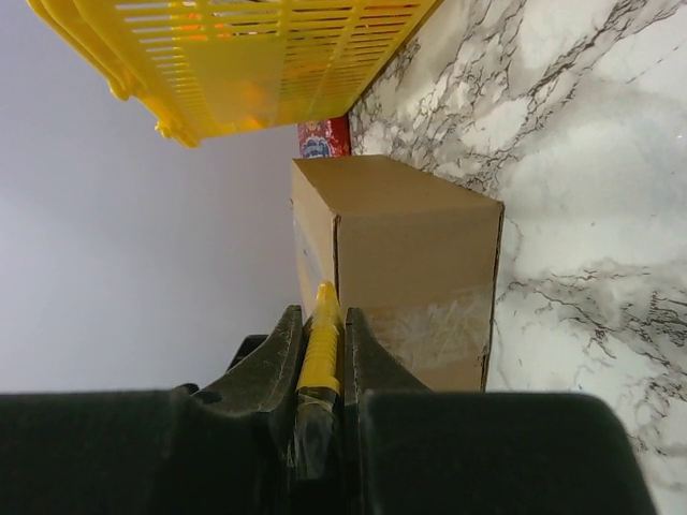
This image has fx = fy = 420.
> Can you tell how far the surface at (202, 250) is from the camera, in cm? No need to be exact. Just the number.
89
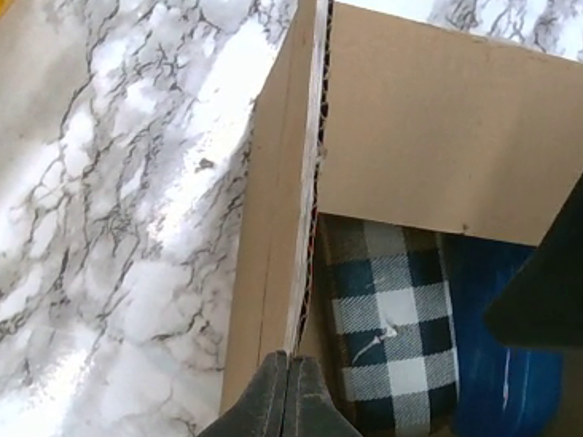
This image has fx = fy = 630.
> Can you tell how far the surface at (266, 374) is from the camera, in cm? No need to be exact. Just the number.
13
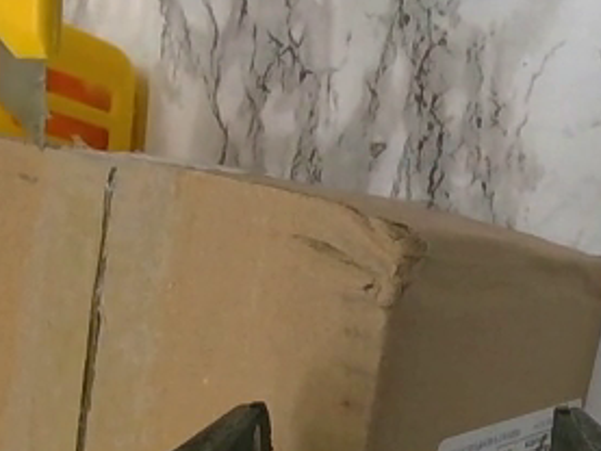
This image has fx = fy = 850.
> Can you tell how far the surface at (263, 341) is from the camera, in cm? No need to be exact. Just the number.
17
